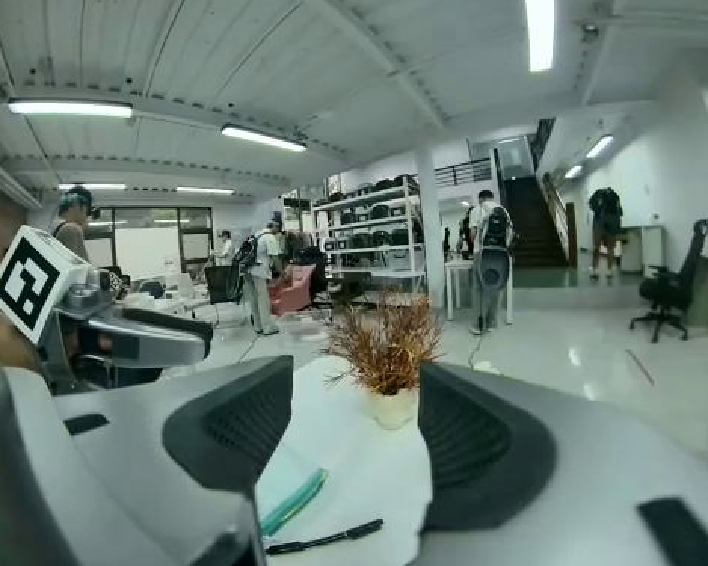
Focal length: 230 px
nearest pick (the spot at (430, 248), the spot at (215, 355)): the spot at (215, 355)
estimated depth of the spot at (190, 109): 1.77 m
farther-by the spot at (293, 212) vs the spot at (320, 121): 2.07 m
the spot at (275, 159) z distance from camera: 3.58 m
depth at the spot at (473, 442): 0.06 m
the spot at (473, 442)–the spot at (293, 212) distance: 5.04 m
